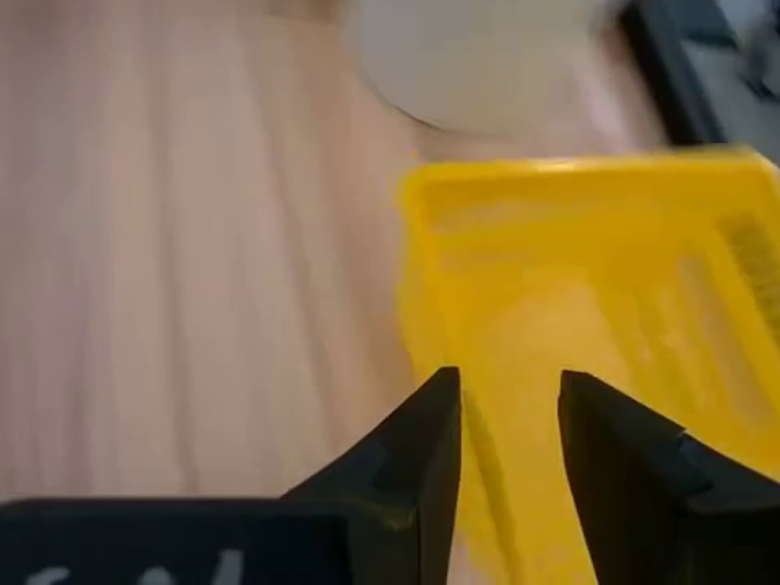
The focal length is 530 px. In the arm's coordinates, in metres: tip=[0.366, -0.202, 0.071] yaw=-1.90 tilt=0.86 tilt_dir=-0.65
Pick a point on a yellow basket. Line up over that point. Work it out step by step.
Yellow basket: at (632, 325)
Where the gripper would land: (419, 443)
Gap right in the image ≈ 0.089 m
Gap up in the image ≈ 0.053 m
Image right, in the arm's axes = (cos(yaw), sin(yaw)) = (cos(-1.90), sin(-1.90)) = (-0.323, -0.946)
Image up, in the arm's axes = (-sin(yaw), cos(yaw)) = (0.946, -0.323)
Move = gap right · image right + gap up · image up = 0.089 · (-0.323, -0.946) + 0.053 · (0.946, -0.323) = (0.021, -0.101) m
Goal = tip + move = (0.366, -0.202) + (0.021, -0.101) = (0.387, -0.303) m
Distance to move = √(0.021² + (-0.101)²) = 0.103 m
Lined up before the move (within 0.02 m)? 0.103 ≥ 0.02, so no
